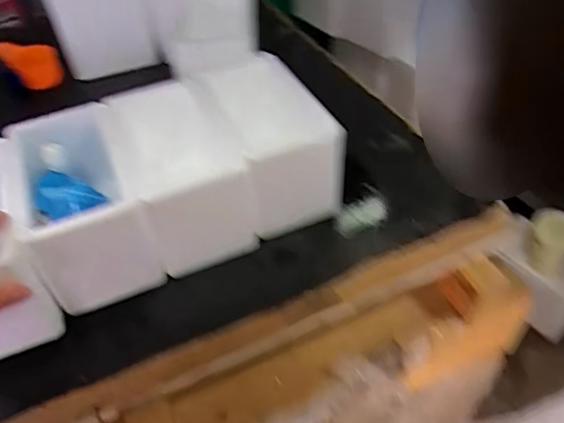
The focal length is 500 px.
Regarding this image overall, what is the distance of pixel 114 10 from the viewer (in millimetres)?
1053

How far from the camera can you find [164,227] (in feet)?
1.93

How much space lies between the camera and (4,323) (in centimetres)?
53.3

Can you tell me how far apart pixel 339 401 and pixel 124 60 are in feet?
2.70

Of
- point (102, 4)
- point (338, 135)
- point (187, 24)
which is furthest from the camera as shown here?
point (102, 4)

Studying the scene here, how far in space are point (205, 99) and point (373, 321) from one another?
0.37 metres

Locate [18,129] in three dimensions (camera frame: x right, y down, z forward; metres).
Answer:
(-0.332, -0.103, 0.635)

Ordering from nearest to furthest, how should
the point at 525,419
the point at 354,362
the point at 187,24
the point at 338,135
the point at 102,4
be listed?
the point at 338,135, the point at 354,362, the point at 525,419, the point at 187,24, the point at 102,4

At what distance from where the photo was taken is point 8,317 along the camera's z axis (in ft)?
1.75

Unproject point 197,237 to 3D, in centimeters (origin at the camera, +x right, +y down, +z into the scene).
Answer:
(-9.7, 3.0, 58.4)

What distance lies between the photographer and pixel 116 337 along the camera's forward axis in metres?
0.59

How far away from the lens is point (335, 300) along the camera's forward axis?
0.61 m

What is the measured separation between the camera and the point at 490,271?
68.5 centimetres

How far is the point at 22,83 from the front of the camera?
930 mm

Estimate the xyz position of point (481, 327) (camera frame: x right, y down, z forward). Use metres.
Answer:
(0.289, 0.168, 0.730)

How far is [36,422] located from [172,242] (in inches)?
9.14

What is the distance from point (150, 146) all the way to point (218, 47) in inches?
13.14

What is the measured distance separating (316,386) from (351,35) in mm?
1404

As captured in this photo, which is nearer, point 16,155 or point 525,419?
point 16,155

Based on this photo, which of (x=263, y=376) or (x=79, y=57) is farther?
(x=79, y=57)

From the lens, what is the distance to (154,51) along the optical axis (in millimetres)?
1023

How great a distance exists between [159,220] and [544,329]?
4.174 ft

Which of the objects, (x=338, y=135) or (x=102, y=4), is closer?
(x=338, y=135)
